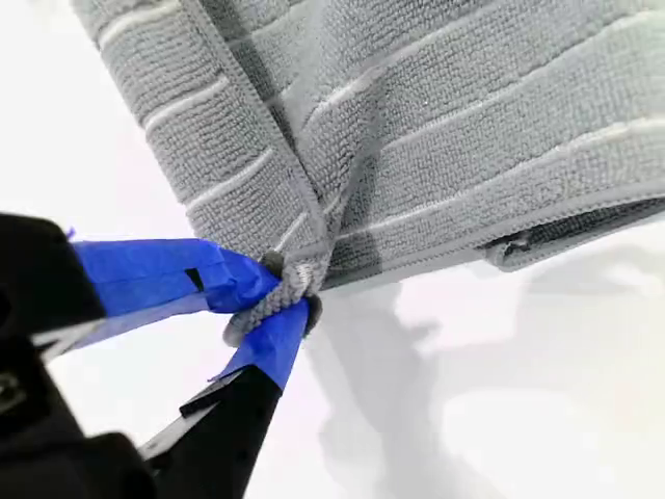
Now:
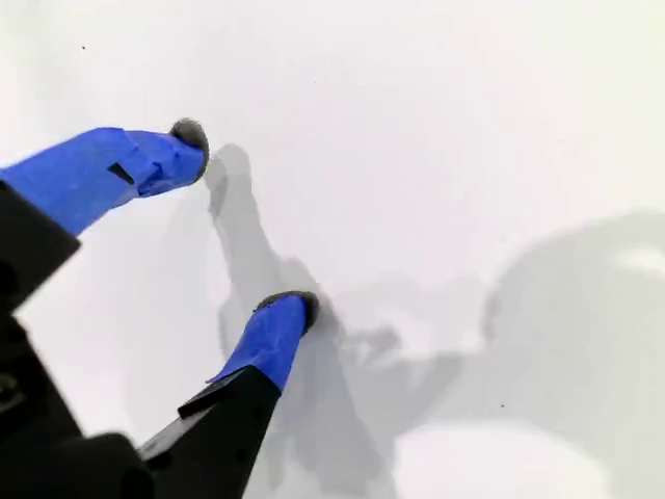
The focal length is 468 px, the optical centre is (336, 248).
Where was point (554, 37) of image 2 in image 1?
out of view
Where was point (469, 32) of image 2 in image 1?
out of view
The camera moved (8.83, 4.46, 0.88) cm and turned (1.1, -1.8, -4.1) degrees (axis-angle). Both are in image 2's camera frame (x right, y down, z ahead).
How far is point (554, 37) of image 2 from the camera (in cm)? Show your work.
Match in image 1: out of view, so can't triangulate
Estimated depth ~ 10.5 cm
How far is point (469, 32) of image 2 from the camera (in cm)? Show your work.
Match in image 1: out of view, so can't triangulate
Estimated depth ~ 11.1 cm
